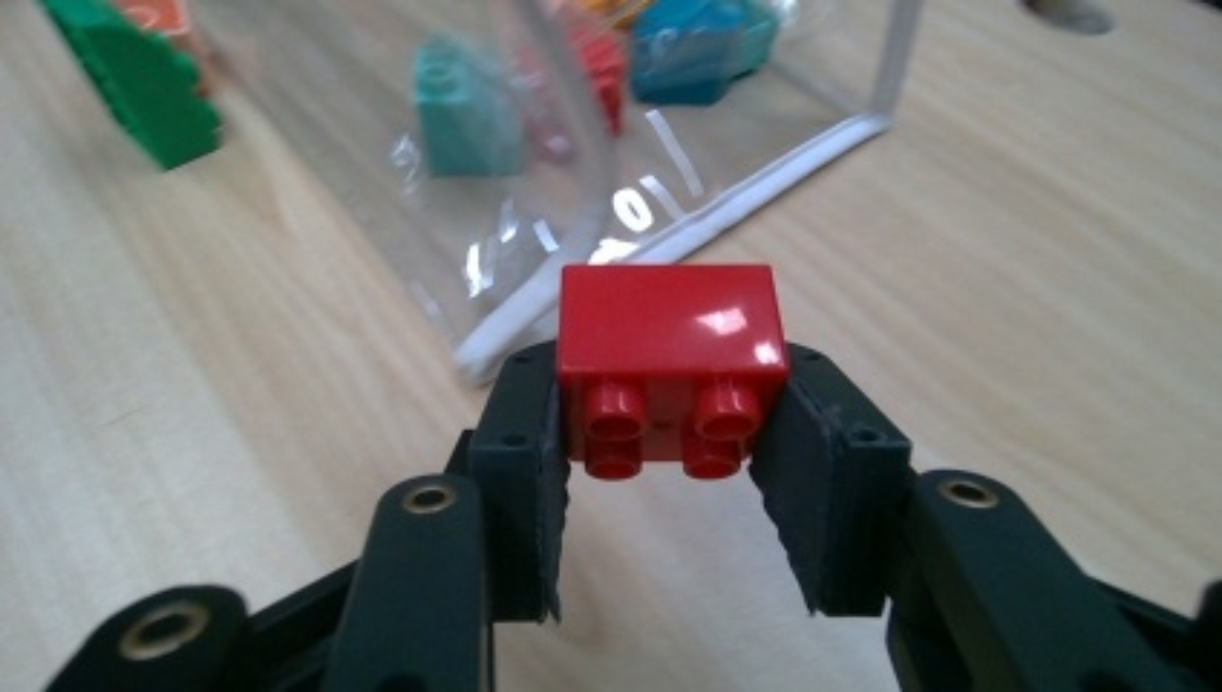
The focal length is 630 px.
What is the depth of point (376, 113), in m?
0.23
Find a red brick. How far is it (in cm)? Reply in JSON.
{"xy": [670, 361], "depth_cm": 8.0}
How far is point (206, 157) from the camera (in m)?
0.21
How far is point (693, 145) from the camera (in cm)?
23.6
